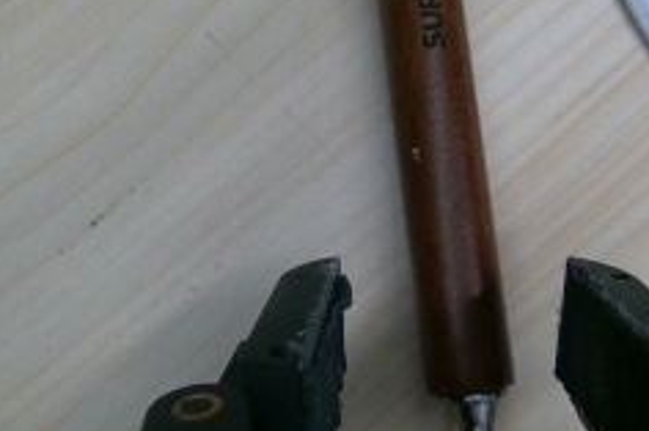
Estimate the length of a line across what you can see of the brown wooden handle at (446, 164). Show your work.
Actual size ≈ 1.6 cm
Endpoints: (403, 170), (482, 160)
Size in pixels = √((482 - 403)² + (170 - 160)²) = 80 px
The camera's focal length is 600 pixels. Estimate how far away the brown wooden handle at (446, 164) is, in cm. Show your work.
Distance = focal length · actual size / size in pixels = 600 · 1.6 / 80 = 12.0 cm
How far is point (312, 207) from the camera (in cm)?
13.1
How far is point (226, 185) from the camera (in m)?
0.131
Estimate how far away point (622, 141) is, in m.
0.135
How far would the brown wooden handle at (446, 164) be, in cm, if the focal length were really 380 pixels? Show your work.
Distance = focal length · actual size / size in pixels = 380 · 1.6 / 80 = 7.6 cm
